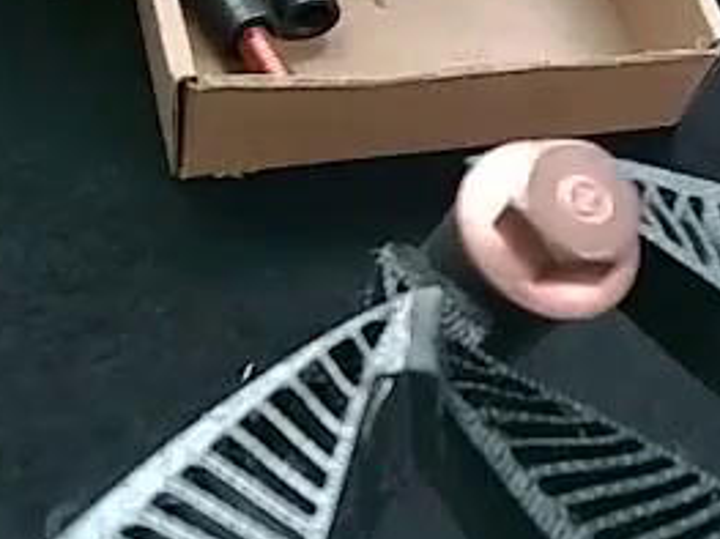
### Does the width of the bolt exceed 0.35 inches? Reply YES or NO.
YES

